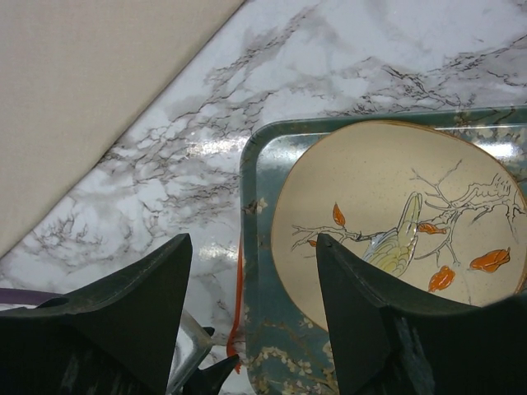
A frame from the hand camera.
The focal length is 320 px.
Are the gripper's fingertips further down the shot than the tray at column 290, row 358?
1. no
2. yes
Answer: 1
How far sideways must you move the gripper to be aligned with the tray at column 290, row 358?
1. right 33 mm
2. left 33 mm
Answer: 1
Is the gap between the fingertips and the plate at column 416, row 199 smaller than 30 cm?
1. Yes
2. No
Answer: 1
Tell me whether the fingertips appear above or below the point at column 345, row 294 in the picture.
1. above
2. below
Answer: 1
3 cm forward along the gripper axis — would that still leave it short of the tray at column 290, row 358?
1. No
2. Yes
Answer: 1
